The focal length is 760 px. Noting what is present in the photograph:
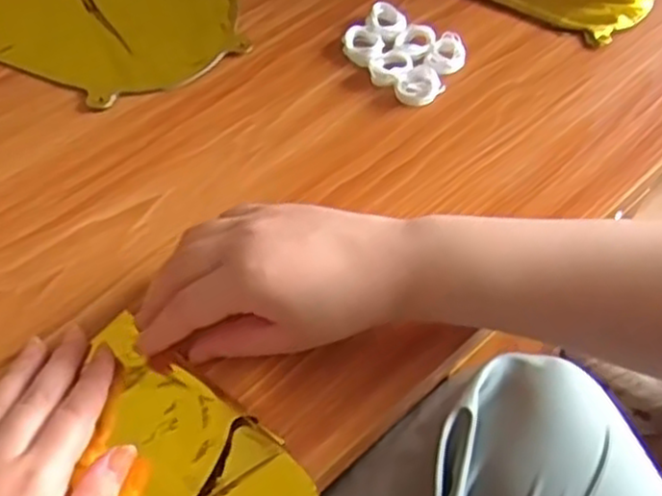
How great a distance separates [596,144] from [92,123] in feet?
1.118

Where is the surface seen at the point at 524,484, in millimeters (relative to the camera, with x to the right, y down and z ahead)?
(139, 170, 538)

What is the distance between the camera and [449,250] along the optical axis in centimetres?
38.5

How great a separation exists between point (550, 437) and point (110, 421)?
314mm

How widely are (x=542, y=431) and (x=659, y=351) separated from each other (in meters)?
0.180

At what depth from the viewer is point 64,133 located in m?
0.510

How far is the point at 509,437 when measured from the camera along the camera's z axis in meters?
0.546

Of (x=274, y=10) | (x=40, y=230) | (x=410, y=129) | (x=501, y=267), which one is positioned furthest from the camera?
(x=274, y=10)

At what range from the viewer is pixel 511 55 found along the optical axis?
1.814 ft

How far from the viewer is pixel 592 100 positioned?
53.3 cm

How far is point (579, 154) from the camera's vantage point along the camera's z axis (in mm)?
516

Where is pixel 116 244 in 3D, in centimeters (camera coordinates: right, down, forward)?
(-12.9, -0.2, 46.6)

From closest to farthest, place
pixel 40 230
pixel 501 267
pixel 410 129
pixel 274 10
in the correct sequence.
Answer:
pixel 501 267
pixel 40 230
pixel 410 129
pixel 274 10

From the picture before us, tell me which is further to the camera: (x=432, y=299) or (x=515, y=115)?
(x=515, y=115)

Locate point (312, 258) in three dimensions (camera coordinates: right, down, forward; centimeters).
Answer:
(-0.9, 0.5, 37.9)

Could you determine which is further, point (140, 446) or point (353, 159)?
point (353, 159)

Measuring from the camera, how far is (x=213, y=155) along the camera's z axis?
1.643 feet

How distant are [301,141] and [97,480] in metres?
0.247

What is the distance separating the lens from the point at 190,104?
1.716ft

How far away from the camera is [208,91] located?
528 mm

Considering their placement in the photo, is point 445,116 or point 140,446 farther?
point 445,116

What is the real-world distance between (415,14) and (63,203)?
0.286 metres

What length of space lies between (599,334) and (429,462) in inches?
8.30
